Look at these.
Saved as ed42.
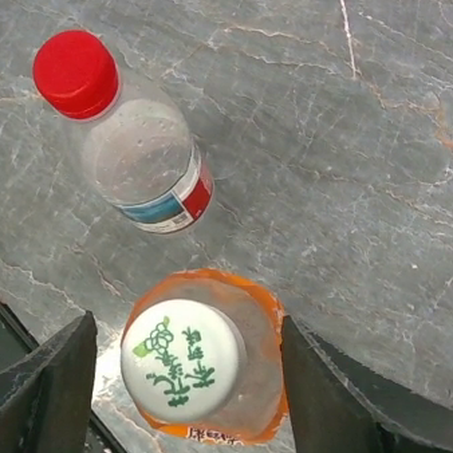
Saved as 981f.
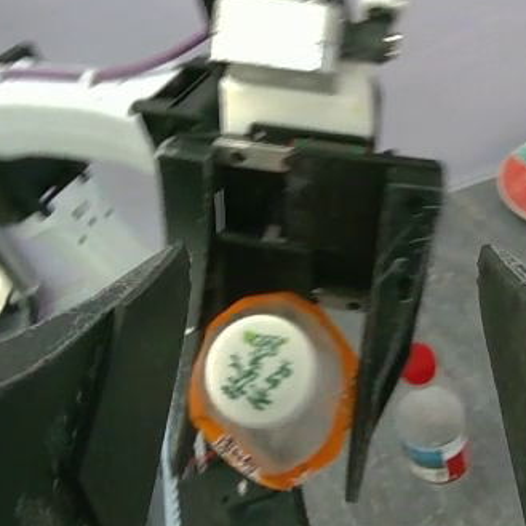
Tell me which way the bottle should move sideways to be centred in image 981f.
left
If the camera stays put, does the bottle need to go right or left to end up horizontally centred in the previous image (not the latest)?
right
